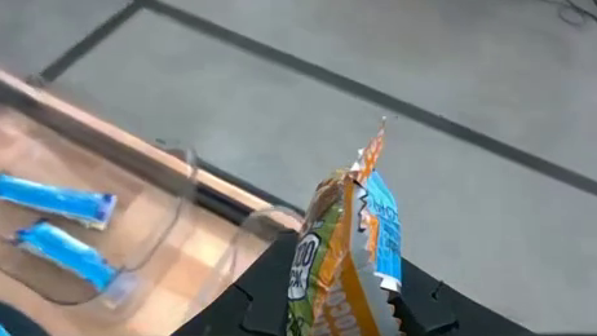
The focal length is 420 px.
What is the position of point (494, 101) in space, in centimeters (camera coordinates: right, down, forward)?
(85.7, -29.1, 185.9)

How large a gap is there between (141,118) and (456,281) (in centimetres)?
125.8

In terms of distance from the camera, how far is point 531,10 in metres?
2.267

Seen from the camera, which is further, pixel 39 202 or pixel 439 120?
pixel 439 120

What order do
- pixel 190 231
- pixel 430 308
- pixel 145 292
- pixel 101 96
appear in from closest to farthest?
1. pixel 430 308
2. pixel 145 292
3. pixel 190 231
4. pixel 101 96

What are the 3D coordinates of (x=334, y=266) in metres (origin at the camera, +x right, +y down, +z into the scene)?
(0.006, 0.016, 0.067)

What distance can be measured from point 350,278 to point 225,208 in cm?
40.3

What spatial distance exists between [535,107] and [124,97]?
173.6 centimetres

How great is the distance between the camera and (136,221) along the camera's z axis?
1.474 feet

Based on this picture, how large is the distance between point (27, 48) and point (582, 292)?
229.3 cm

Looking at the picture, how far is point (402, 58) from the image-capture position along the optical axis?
1.949 meters

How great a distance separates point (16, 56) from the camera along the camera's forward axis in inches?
67.36

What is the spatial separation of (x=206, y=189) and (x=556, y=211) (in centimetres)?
153.0

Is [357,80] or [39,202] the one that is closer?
[39,202]

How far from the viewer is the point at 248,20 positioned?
78.29 inches

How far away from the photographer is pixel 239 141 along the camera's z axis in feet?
5.158

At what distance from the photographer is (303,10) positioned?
6.796 feet

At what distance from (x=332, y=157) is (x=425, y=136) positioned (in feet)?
1.356

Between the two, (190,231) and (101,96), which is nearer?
(190,231)

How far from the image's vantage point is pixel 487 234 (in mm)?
1476

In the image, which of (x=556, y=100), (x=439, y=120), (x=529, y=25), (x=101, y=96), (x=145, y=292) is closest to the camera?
(x=145, y=292)

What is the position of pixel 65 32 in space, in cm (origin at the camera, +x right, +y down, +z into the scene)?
(-101.4, -58.6, 181.4)

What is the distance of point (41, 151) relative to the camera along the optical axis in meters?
0.487
